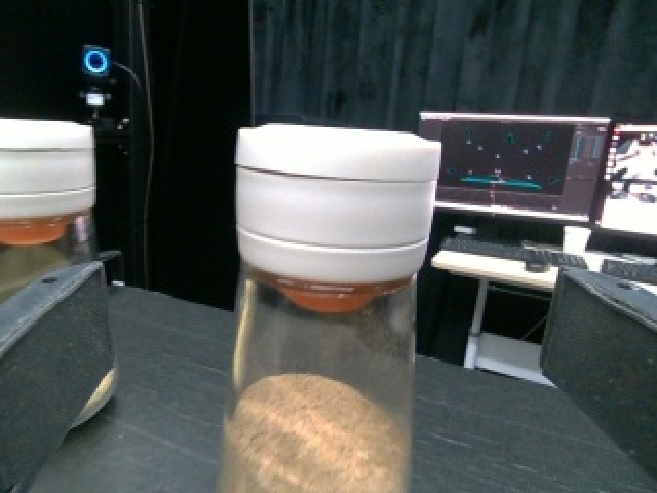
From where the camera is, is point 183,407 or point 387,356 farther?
point 183,407

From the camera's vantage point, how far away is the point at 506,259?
1594 mm

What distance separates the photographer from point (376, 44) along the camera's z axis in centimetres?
218.5

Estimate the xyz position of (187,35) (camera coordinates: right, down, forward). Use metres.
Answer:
(-0.376, -0.563, 1.159)

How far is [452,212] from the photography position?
6.315 ft

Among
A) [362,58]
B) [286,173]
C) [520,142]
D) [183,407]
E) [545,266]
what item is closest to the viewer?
[286,173]

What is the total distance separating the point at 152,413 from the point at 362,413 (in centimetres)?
12.8

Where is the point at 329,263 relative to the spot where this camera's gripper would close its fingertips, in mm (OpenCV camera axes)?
(2, -3, -15)

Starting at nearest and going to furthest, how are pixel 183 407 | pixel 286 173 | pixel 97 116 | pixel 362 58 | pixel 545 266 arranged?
pixel 286 173 → pixel 183 407 → pixel 97 116 → pixel 545 266 → pixel 362 58

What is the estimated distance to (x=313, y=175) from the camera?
0.094 m

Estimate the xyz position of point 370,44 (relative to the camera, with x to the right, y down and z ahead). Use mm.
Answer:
(200, -985, 2196)

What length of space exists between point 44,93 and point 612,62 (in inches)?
78.32

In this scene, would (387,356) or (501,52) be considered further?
(501,52)

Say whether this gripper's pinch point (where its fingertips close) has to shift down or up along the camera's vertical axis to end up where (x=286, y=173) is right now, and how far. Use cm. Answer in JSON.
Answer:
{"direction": "up", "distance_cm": 2.2}

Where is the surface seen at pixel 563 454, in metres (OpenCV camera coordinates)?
(0.104, 0.093, 0.208)

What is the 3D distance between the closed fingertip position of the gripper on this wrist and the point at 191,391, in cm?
13.8

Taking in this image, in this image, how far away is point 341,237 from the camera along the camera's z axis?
97mm

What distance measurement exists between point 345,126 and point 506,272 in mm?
1191

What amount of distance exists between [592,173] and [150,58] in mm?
1587

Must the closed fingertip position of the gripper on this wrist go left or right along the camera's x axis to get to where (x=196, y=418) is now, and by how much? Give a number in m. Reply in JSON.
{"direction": "left", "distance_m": 0.057}

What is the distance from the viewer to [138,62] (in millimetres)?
1164

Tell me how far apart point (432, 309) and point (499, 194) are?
0.604 metres

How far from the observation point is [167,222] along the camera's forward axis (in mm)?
1281

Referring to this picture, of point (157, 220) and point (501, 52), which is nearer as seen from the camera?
point (157, 220)

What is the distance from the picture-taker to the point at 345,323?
103 mm

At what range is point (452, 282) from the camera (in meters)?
2.080

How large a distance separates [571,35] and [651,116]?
43.3 cm
